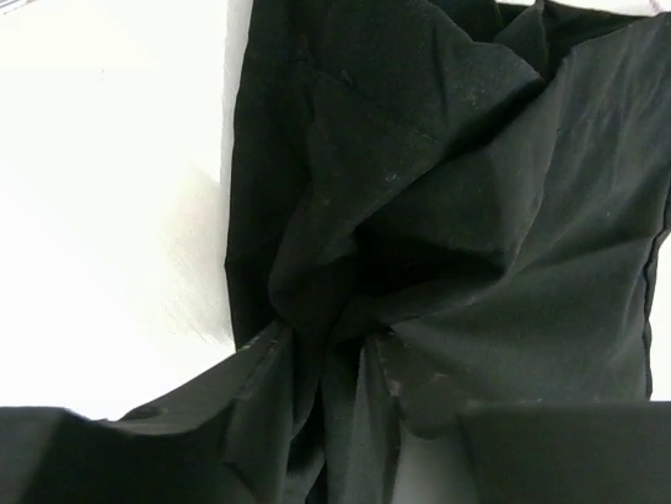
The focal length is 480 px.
From where this photo was taken, how far away is the point at 256,278? -> 135 mm.
Calculate the distance from the point at 492,269 to the point at 256,278. -> 72 mm.
What depth does the camera see the point at 541,228 at? -> 178 mm.
As seen in the photo, which lies farther from the camera: the point at 263,466 or the point at 198,349? -> The point at 198,349.
Camera-to-point at 133,198 range? -> 120 mm.
What is the direct line distance between the point at 263,466 and the point at 198,349? -> 61 mm.
depth from camera for the point at 492,269 -> 148 mm.
